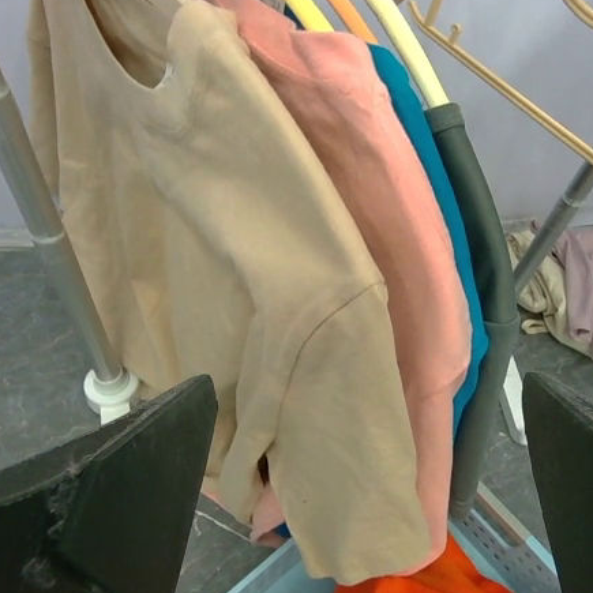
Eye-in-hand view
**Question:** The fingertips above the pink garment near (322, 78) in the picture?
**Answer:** no

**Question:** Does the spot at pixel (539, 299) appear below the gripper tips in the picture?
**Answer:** no

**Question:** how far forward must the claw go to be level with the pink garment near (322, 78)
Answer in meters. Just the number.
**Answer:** 0.148

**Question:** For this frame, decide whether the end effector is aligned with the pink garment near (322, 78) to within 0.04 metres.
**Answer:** yes

